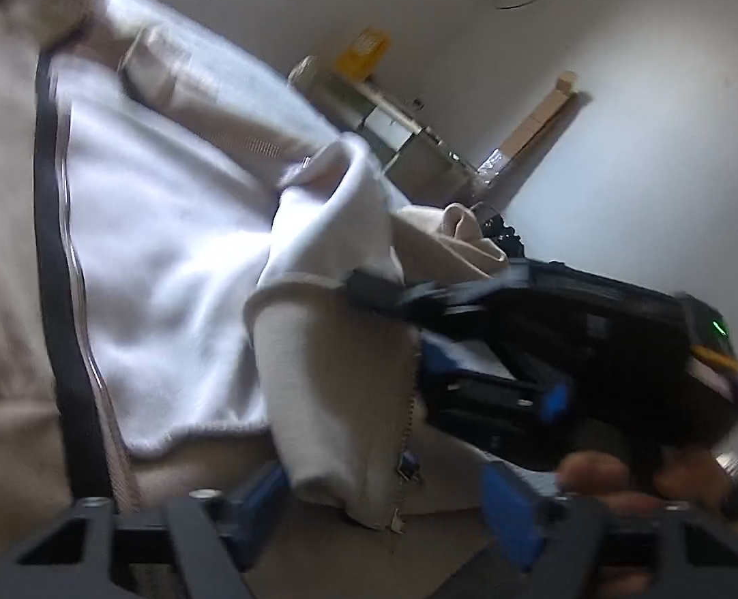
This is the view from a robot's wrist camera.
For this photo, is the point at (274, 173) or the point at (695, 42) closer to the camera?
The point at (274, 173), by the look of it.
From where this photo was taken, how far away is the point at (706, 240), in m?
Depth: 1.58 meters.
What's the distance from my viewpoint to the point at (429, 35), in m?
The depth is 2.45 meters.
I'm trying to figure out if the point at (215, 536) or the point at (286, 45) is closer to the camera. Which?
Closer: the point at (215, 536)
